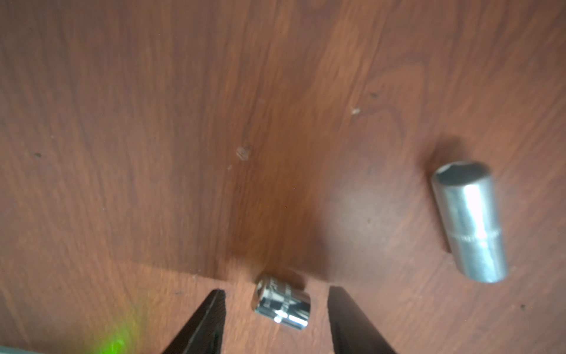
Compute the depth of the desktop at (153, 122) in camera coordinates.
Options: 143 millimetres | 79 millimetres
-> 79 millimetres
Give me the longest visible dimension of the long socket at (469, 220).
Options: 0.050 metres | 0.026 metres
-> 0.050 metres
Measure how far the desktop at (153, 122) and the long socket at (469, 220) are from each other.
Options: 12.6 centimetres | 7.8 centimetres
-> 12.6 centimetres
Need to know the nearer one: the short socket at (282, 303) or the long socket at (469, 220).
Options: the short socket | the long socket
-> the long socket
